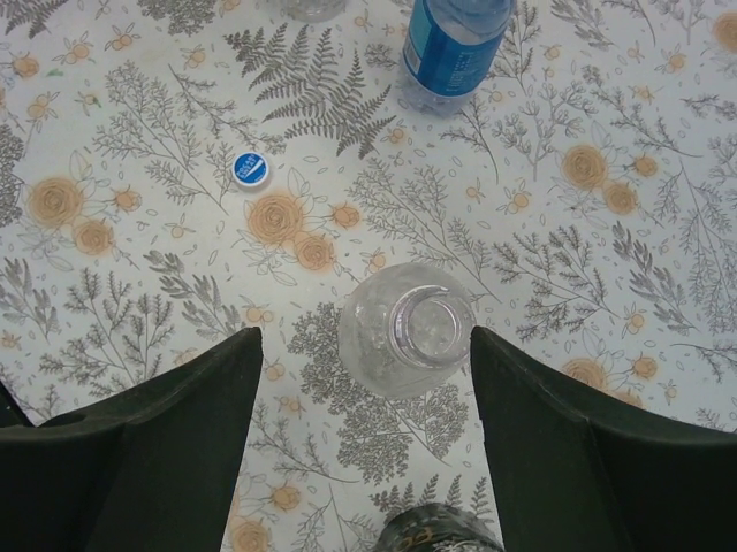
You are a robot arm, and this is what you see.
Prompt: From the camera's view, to which side is the blue cap at (x=251, y=171) displaced from the gripper, right or left?
Response: left

Prompt: Hauling the label at (x=446, y=66) over to the blue cap at (x=251, y=171), which side of the label at (x=446, y=66) is the leading side, left or right?
Response: left

Prompt: In a y-up frame laid over the photo, is the y component of the offset vector from the label at (x=446, y=66) toward the blue cap at (x=251, y=171) negative or positive?
Response: negative

